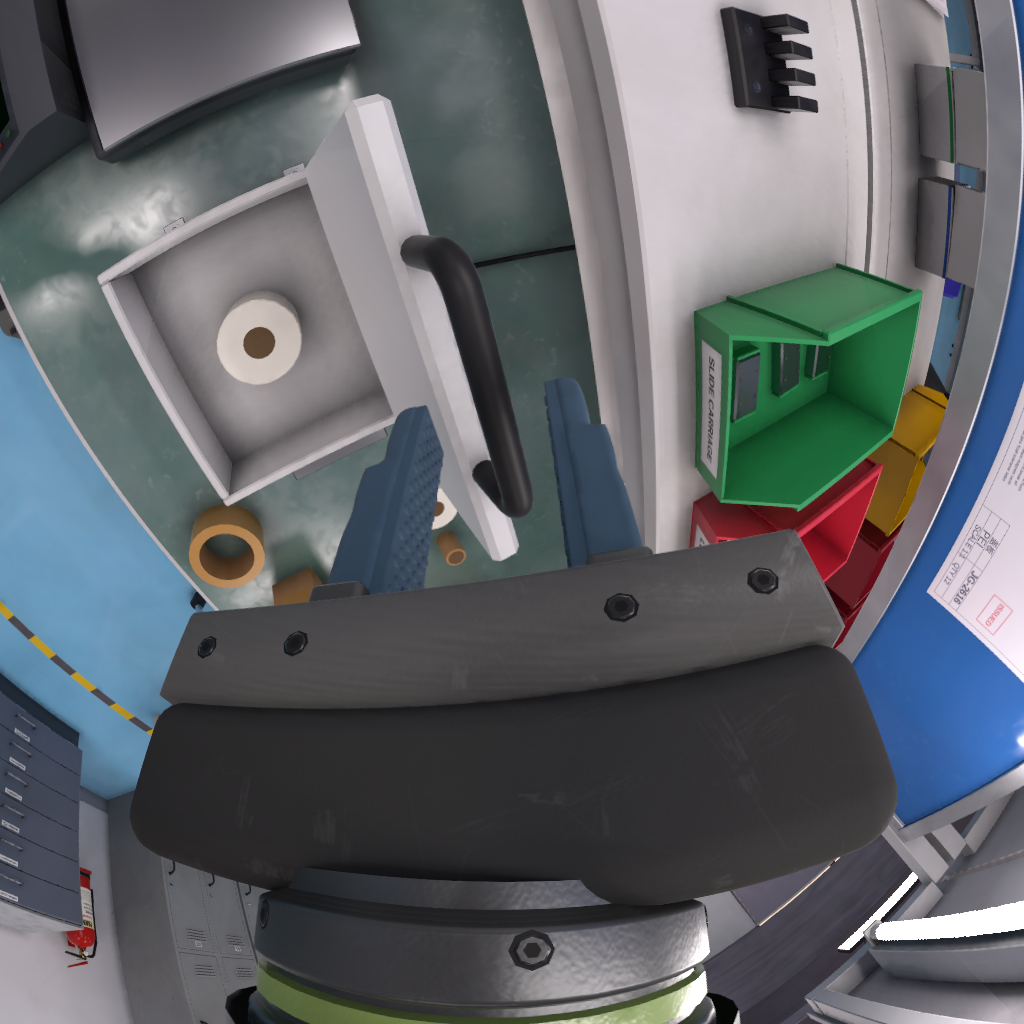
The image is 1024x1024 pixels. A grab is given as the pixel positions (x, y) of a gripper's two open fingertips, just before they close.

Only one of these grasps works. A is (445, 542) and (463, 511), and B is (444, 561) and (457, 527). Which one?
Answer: B

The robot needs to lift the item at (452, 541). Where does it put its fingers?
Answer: [[434, 553], [463, 536]]

